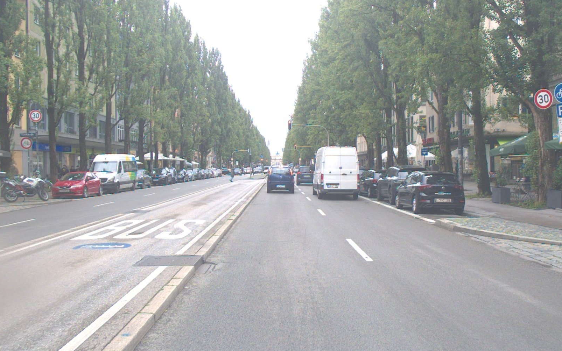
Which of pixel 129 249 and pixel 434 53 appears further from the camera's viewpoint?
pixel 434 53

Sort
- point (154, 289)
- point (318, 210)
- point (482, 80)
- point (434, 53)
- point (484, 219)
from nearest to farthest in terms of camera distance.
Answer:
1. point (154, 289)
2. point (484, 219)
3. point (318, 210)
4. point (482, 80)
5. point (434, 53)

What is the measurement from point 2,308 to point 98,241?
522cm

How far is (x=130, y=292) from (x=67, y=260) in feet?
8.80

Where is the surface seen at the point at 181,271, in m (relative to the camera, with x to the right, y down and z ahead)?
(-1.36, 1.25, 7.77)

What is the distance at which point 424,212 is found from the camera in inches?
766

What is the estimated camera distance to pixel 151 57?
62.3 metres

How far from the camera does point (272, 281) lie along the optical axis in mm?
7700

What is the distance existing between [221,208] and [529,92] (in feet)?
39.0

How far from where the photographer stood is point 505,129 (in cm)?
4436

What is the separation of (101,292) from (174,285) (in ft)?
2.80

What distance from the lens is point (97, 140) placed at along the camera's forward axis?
62930 millimetres

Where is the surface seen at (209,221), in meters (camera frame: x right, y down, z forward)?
(-1.88, 1.15, 15.04)

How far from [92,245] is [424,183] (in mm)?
12144

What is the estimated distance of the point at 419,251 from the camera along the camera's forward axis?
34.3 feet

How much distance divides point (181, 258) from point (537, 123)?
54.5 ft

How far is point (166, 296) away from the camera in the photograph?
6433mm

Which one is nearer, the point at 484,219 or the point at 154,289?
the point at 154,289

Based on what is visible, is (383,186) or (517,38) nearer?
(517,38)

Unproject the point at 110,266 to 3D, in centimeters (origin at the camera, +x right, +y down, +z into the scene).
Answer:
(-247, 126, 829)

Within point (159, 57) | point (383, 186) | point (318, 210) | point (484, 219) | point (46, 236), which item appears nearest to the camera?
point (46, 236)

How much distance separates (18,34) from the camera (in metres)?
33.2

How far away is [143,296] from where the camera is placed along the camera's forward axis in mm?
6315
